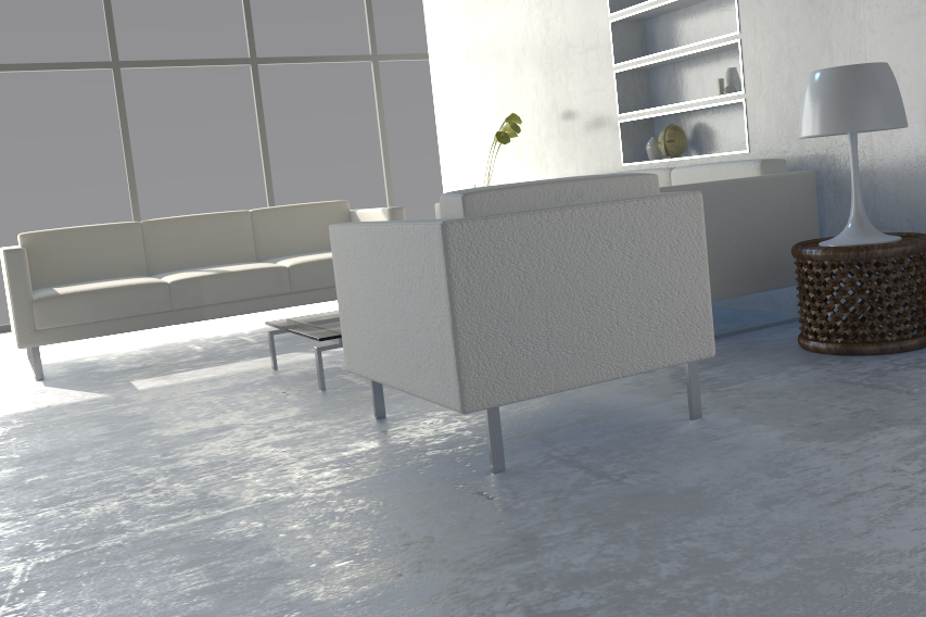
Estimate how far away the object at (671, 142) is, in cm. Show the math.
Endpoints: (672, 123), (672, 158)
Physical size ~ 17.1 cm
Apparent size = 158 - 123 = 35 px
Focal length ~ 960 px
Distance from the camera = focal length * physical size / apparent size = 960 * 17.1 / 35 = 469.0 cm
